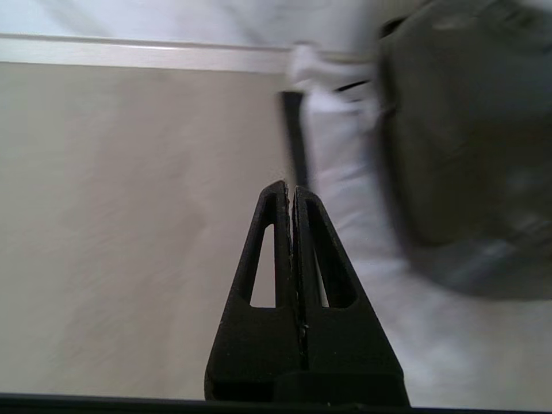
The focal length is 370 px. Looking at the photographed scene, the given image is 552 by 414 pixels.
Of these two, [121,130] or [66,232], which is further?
[121,130]

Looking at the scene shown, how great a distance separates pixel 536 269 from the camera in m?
0.326

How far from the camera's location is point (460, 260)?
0.365 meters

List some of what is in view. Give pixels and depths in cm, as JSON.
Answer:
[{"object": "cooker", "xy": [489, 156], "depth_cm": 33.2}]

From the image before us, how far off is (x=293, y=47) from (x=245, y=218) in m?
0.327

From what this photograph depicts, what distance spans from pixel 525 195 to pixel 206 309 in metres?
0.295

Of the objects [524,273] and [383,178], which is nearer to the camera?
[524,273]

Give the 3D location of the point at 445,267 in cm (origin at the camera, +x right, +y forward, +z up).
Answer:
(17.0, 38.6, -6.1)

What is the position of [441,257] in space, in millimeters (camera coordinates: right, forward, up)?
(164, 384, -51)

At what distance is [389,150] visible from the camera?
0.450 metres

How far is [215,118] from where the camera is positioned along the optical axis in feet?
1.746

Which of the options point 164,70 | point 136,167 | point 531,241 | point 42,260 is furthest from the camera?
point 164,70

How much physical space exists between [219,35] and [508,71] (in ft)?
1.296

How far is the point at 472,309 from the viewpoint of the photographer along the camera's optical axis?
0.419m

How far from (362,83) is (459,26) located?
213 millimetres

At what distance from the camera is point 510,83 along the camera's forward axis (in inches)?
14.35

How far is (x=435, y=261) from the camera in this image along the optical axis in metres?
0.395

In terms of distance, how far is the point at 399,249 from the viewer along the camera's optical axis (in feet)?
1.454
